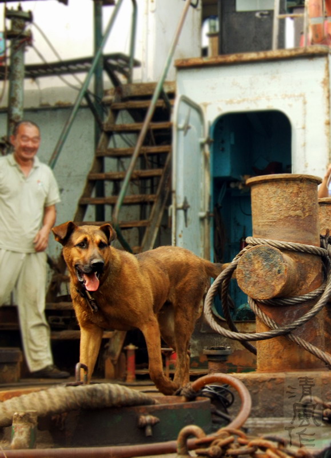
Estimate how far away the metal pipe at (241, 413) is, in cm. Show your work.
Edge pixels: (203, 376), (241, 427)
Physical size ≈ 31.3 cm
Apparent size = √((241 − 203)² + (427 − 376)²) = 64 px
Focal length ≈ 830 px
Depth = focal length × physical size / apparent size = 830 × 31.3 / 64 = 405.9 cm
